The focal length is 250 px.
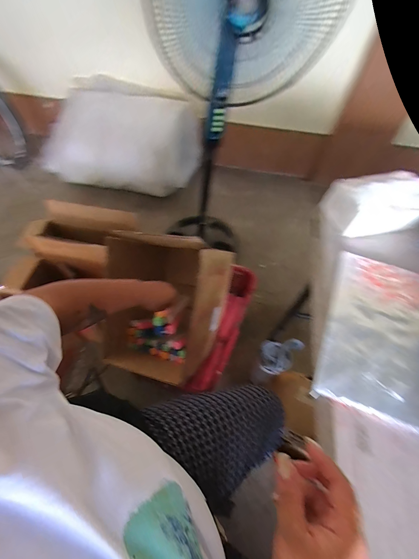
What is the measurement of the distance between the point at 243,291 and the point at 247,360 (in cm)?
29.7

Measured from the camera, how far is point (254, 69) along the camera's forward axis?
82.0 cm

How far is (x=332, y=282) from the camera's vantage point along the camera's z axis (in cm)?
43.8

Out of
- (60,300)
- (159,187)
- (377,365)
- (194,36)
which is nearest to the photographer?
(377,365)

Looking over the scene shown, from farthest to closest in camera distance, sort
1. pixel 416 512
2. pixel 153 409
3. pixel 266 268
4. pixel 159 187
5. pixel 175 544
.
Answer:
pixel 159 187 > pixel 266 268 > pixel 153 409 > pixel 416 512 > pixel 175 544

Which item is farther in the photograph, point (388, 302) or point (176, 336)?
point (176, 336)

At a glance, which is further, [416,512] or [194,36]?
[194,36]

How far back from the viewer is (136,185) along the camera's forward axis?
1.639 m

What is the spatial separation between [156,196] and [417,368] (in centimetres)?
163.5

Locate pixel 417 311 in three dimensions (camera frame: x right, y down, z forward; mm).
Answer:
(303, 55, 413)

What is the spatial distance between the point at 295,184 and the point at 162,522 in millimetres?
1923

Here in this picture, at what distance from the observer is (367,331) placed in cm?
38.5

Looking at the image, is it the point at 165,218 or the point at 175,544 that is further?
the point at 165,218

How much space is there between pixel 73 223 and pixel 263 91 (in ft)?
3.043

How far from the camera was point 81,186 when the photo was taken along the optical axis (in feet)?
5.678

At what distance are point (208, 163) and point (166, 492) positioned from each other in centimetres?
118.0

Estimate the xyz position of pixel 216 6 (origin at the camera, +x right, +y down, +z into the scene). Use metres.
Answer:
(0.003, -0.609, 0.701)

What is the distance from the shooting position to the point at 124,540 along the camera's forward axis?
0.474 ft

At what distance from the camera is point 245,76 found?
2.753 feet

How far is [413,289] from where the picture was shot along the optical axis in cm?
43.2

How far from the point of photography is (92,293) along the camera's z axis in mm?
436

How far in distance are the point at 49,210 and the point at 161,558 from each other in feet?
4.569

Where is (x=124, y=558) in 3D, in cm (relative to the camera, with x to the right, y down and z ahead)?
(-5.8, 18.9, 13.7)
